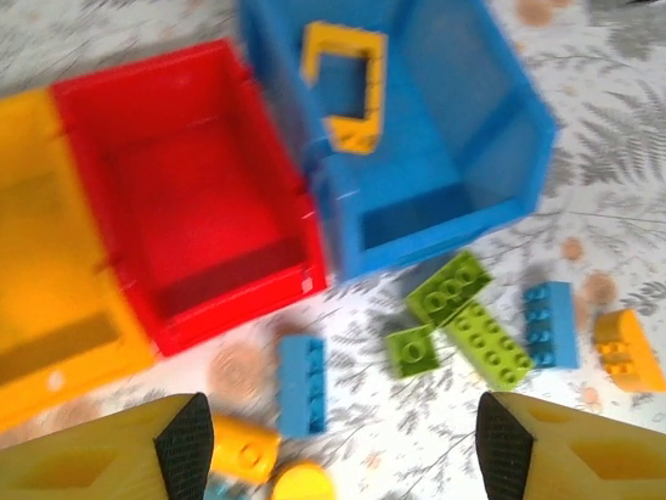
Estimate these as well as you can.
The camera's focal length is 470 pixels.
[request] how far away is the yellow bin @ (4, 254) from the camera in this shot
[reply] 329 mm
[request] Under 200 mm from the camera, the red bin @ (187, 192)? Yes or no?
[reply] no
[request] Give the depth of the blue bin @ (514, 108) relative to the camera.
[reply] 311 mm
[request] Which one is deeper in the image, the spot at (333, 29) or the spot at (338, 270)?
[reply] the spot at (333, 29)
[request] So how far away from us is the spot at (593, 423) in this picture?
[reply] 74 mm
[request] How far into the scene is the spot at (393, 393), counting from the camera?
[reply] 342 mm
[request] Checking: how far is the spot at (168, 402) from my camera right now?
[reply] 86 mm
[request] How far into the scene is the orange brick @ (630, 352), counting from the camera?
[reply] 343 mm
